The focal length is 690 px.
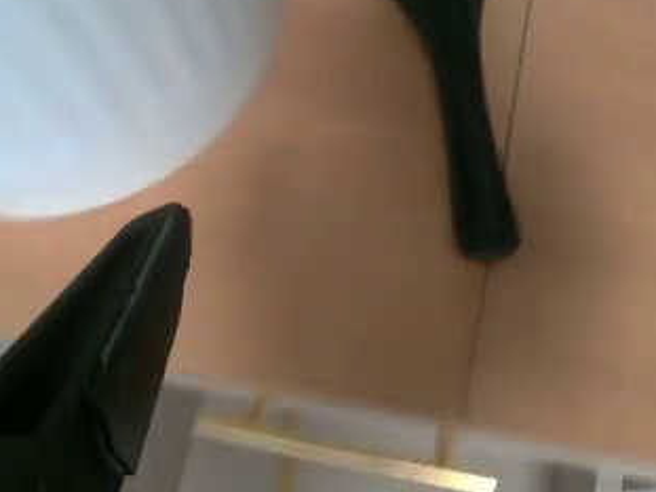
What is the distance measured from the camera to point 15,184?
10.16 inches

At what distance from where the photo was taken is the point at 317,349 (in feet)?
0.810

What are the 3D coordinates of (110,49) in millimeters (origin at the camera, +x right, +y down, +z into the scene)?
(-69, -63, 229)

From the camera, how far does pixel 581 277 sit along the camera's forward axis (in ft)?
0.800

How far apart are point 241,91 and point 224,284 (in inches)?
3.09

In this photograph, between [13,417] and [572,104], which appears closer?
[13,417]

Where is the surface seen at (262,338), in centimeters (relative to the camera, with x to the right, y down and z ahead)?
(-2.3, 3.3, 25.0)

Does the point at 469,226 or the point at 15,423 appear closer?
the point at 15,423

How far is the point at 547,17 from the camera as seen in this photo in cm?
28.9

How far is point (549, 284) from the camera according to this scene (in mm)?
245

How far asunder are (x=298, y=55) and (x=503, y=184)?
10.6 centimetres

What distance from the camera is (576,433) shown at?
22.8cm

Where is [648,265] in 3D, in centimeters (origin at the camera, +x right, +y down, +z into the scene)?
(11.7, 0.7, 24.1)

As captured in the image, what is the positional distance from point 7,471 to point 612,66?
10.42 inches

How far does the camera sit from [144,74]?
244 mm

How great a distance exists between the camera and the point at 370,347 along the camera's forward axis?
0.246 m

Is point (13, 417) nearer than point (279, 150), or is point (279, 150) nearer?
point (13, 417)

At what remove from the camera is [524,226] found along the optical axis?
0.834ft

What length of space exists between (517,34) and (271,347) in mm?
165

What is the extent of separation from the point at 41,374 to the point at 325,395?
15.5cm

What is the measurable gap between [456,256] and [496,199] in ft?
0.097
